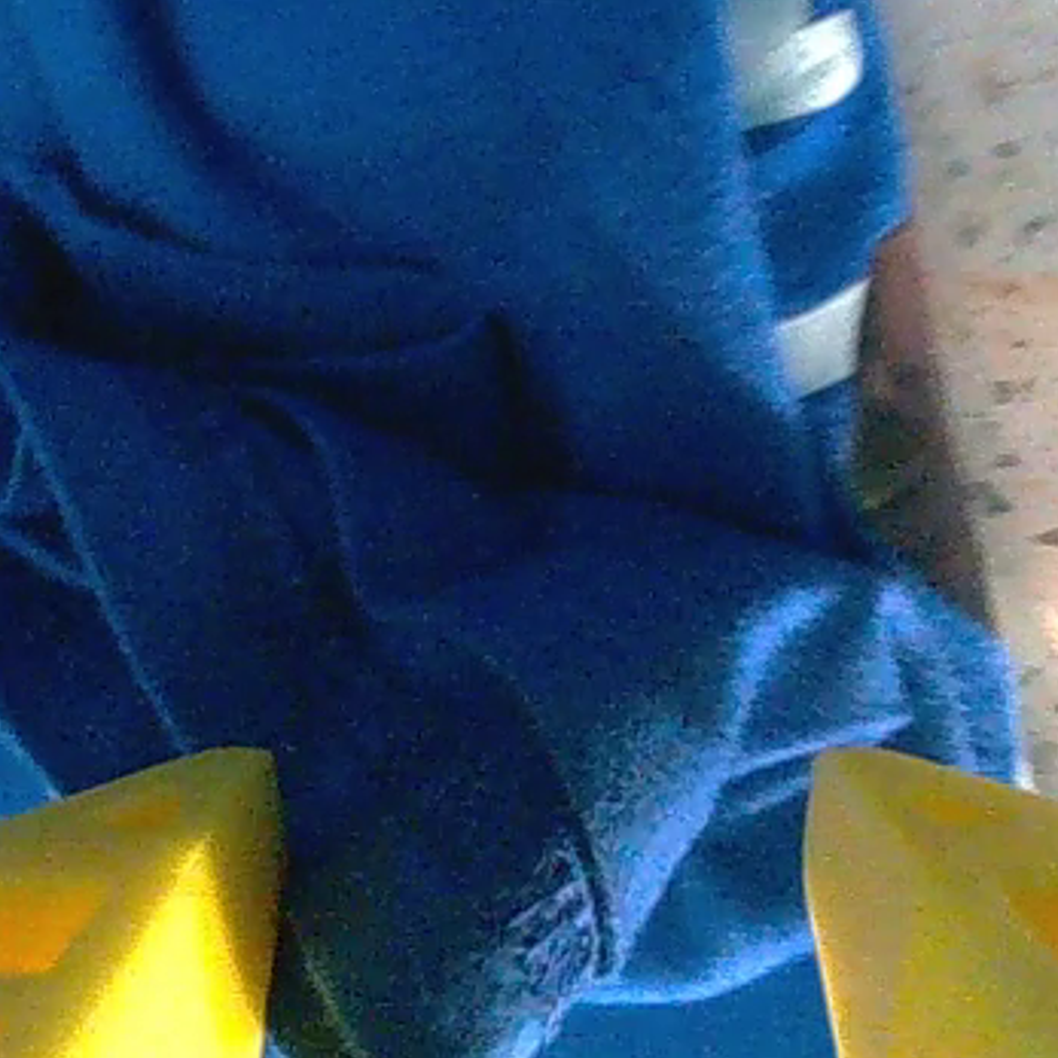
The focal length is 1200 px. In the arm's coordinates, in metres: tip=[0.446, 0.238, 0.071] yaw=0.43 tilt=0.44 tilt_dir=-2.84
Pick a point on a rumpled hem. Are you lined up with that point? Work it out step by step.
Rumpled hem: pixel (461, 538)
Where the gripper would land: (543, 806)
Gap right in the image ≈ -0.019 m
Gap up in the image ≈ 0.007 m
Image right, in the arm's axes = (cos(yaw), sin(yaw)) = (cos(0.43), sin(0.43)) = (0.909, 0.417)
Image up, in the arm's axes = (-sin(yaw), cos(yaw)) = (-0.417, 0.909)
Move = gap right * image right + gap up * image up = -0.019 * (0.909, 0.417) + 0.007 * (-0.417, 0.909) = (-0.020, -0.002) m
Goal = tip + move = (0.446, 0.238) + (-0.020, -0.002) = (0.426, 0.236) m
Distance to move = sqrt((-0.020)^2 + (-0.002)^2) = 0.02010 m
Lined up (within 0.02 m)? 0.02010 >= 0.02, so no
